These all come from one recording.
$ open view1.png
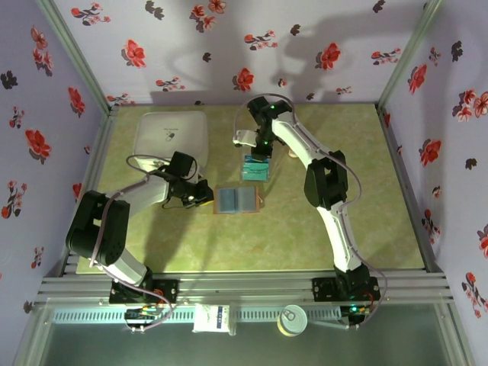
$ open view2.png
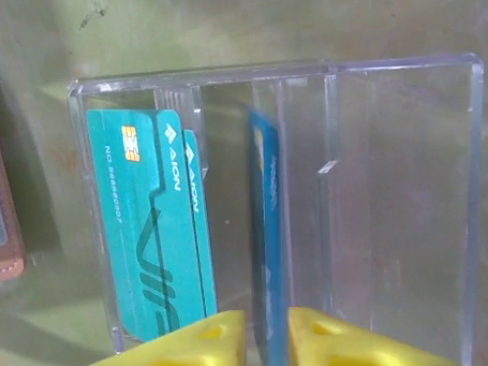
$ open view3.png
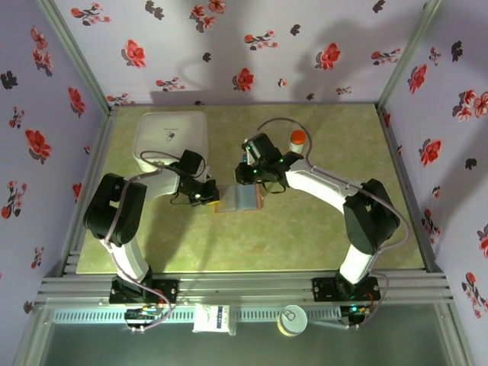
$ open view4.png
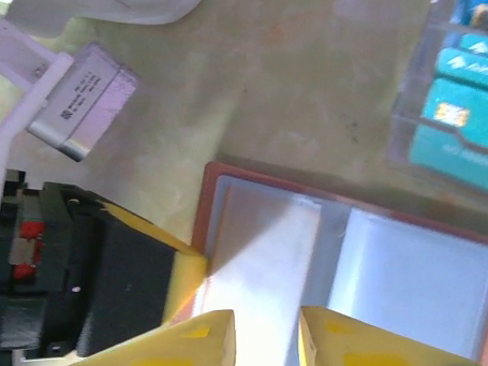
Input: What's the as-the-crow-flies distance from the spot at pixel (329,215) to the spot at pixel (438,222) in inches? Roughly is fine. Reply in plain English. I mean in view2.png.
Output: My estimate is 2 in.
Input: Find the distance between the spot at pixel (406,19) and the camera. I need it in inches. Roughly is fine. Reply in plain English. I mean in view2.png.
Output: It's roughly 6 in from the lens.
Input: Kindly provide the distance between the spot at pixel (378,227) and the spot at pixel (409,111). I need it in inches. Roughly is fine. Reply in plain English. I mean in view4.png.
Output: Roughly 2 in in a straight line.
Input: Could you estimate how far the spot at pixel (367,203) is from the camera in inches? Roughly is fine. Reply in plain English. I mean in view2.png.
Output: The camera is 7 in from the spot at pixel (367,203).
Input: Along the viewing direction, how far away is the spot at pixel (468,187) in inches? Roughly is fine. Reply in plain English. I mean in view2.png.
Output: 7 in from the camera.
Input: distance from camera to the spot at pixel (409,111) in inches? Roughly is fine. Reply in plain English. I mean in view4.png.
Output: Estimated at 7 in.
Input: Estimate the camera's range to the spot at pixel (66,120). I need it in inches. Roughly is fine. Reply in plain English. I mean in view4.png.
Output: 6 in.
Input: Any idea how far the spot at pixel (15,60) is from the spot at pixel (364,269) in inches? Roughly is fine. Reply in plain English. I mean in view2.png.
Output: 6 in or so.
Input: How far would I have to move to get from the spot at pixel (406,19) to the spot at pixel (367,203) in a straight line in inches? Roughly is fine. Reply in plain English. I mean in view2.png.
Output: ~3 in
